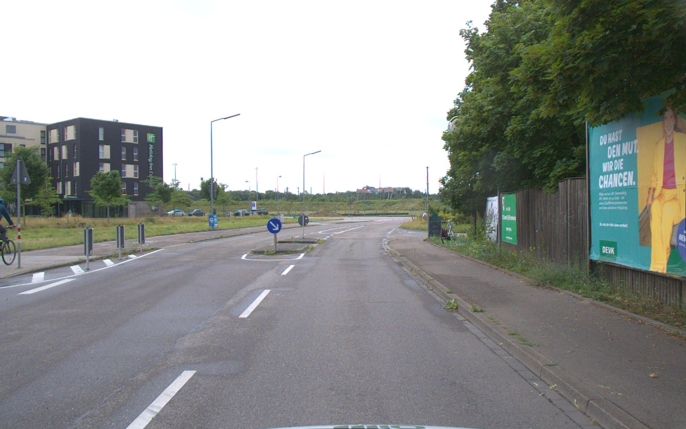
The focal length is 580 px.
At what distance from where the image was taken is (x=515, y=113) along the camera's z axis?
543 inches

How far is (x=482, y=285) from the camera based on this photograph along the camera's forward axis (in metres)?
11.5

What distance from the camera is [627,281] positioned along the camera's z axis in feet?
31.1

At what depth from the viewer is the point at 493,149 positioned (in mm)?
15201

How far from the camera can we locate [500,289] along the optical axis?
10883 mm

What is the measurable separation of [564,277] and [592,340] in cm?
446

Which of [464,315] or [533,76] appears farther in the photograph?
[464,315]

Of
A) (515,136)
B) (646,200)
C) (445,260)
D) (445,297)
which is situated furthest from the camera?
(445,260)

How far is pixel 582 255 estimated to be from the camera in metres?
11.5

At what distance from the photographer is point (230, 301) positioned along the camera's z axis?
398 inches

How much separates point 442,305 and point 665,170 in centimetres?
401

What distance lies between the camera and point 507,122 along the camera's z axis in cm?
1411

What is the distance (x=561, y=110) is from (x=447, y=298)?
4.86 m

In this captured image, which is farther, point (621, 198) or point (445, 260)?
point (445, 260)

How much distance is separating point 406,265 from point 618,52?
38.8ft

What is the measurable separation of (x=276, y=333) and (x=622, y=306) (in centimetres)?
505

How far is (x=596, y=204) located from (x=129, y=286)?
9660mm

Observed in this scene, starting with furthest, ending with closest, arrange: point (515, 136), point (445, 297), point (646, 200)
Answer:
point (515, 136) > point (445, 297) > point (646, 200)

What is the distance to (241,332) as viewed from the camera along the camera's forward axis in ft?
24.8

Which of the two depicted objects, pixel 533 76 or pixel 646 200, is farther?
pixel 646 200

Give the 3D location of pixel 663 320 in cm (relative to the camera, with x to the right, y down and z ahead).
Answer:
(403, 133, 737)

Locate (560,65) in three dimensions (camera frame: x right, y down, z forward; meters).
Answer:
(2.22, -1.46, 6.05)

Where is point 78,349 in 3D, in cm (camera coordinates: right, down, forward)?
(-310, 152, 664)
